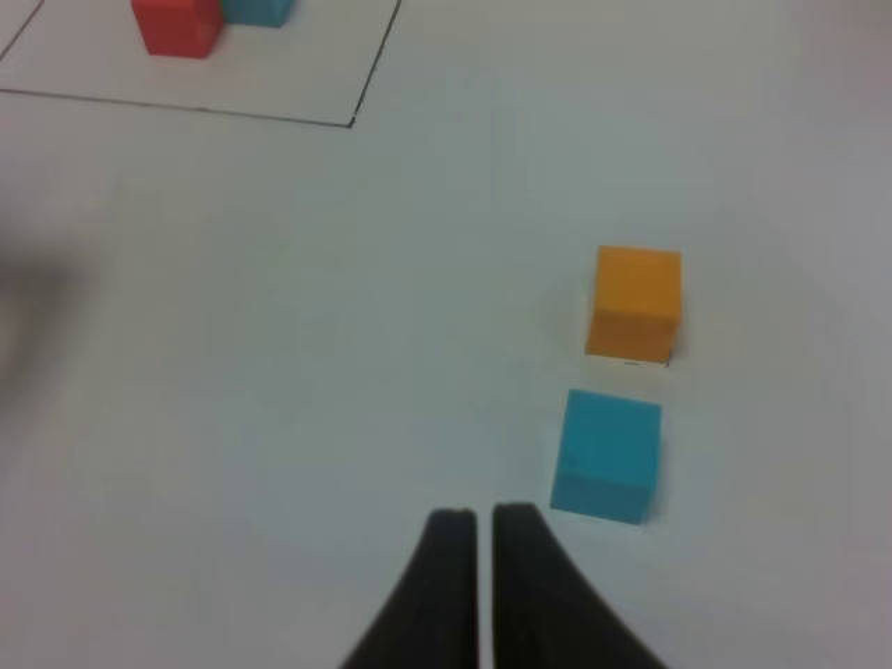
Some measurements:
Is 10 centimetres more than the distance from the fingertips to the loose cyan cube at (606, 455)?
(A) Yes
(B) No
B
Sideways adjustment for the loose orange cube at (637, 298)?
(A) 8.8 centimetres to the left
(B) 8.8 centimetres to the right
B
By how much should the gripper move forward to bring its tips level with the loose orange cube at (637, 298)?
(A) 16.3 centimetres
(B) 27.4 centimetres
B
